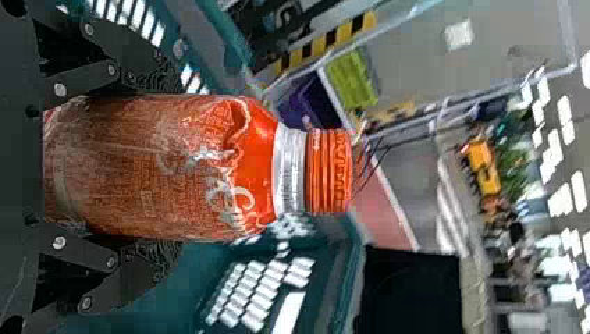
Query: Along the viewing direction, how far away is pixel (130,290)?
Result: around 13.4 centimeters
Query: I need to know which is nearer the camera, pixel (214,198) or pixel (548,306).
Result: pixel (214,198)
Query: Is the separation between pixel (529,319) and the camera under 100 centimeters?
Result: no
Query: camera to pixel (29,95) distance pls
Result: around 8.6 centimeters
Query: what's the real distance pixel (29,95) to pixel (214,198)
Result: around 6.7 centimeters
